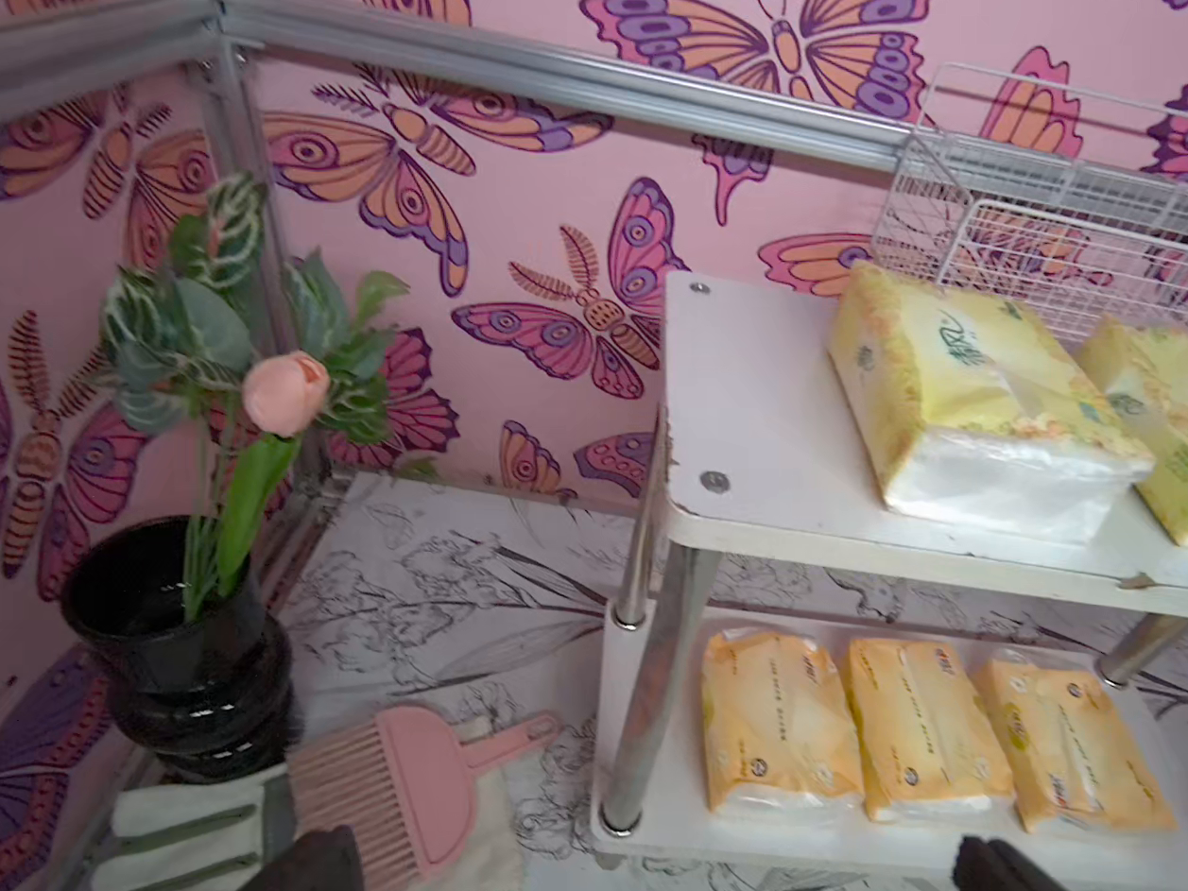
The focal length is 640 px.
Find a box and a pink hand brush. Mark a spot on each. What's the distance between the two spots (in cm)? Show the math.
Box: pixel (1000, 444), depth ≈ 22.8 cm
Pink hand brush: pixel (388, 775), depth ≈ 46.7 cm
Offset across the image ≈ 38.0 cm
Depth offset = 46.7 - 22.8 = 23.9 cm
Total distance = √(offset across the image² + depth offset²) = √(38.0² + 23.9²) = 44.9 cm
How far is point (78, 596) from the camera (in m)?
0.359
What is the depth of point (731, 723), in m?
0.448
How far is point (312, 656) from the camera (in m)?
0.542
